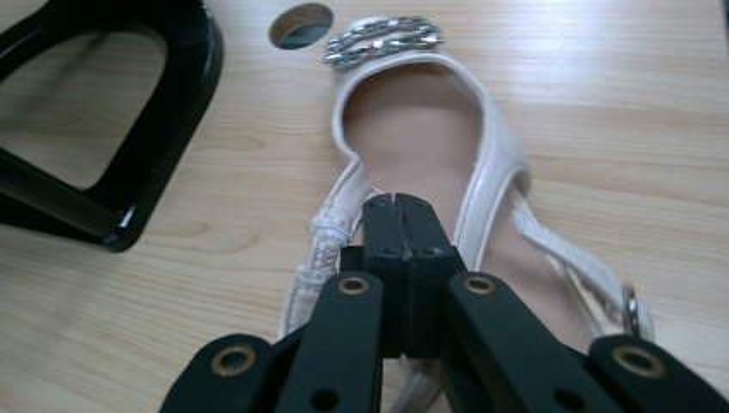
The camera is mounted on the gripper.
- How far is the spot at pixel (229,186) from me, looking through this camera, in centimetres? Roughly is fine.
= 22
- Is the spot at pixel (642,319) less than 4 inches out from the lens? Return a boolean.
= False
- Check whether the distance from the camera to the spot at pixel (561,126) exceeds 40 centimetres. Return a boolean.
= False
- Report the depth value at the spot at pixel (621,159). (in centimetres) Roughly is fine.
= 18
